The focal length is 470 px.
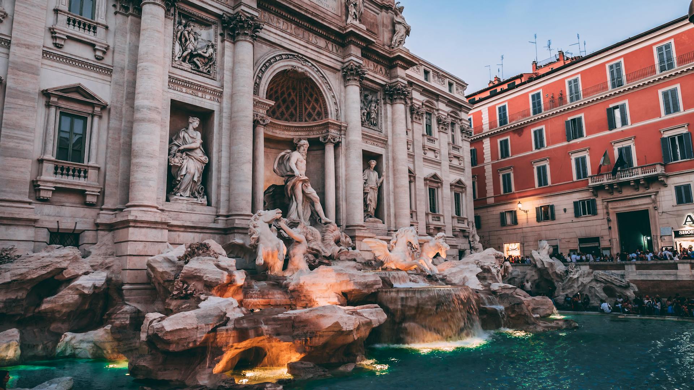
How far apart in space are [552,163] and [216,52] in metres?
22.7

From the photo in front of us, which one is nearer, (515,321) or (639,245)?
(515,321)

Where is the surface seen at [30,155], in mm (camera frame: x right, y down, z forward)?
(-8501, -1063, 12562)

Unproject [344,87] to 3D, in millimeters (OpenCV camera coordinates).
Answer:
(-105, -4825, 20984)

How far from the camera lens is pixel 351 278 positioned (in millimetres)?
11844

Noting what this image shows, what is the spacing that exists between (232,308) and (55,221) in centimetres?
669

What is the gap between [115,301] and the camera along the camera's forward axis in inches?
488

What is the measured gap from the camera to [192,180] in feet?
50.2

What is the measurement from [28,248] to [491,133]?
29.7m

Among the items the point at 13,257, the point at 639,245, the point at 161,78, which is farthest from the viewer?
the point at 639,245

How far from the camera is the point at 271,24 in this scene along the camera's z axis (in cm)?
1831

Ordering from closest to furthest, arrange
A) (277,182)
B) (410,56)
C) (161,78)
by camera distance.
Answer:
1. (161,78)
2. (277,182)
3. (410,56)

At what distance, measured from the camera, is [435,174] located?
1036 inches

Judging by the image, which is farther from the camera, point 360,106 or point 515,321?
point 360,106

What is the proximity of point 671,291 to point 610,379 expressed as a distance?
1529cm

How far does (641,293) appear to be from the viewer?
21.4 meters

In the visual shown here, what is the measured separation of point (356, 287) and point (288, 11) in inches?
481

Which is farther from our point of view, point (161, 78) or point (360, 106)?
point (360, 106)

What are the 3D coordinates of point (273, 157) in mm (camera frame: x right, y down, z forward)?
(-3192, -1616, 20391)

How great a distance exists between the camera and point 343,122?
67.1 ft

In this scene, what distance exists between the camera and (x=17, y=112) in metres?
12.5

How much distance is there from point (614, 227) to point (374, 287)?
20.5 meters

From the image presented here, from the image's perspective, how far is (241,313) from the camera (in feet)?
30.8
